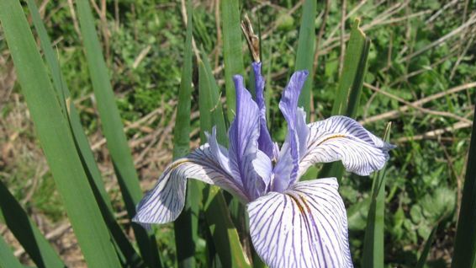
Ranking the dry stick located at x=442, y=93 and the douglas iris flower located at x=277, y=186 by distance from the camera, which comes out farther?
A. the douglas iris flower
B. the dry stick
B
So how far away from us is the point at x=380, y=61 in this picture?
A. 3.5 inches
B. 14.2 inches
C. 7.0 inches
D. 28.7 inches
D
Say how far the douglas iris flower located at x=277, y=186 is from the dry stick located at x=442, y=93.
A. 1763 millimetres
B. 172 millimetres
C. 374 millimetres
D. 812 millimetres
C
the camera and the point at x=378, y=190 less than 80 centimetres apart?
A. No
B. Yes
B
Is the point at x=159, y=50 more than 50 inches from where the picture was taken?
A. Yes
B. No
B
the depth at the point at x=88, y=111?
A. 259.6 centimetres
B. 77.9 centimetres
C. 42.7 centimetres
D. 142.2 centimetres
B
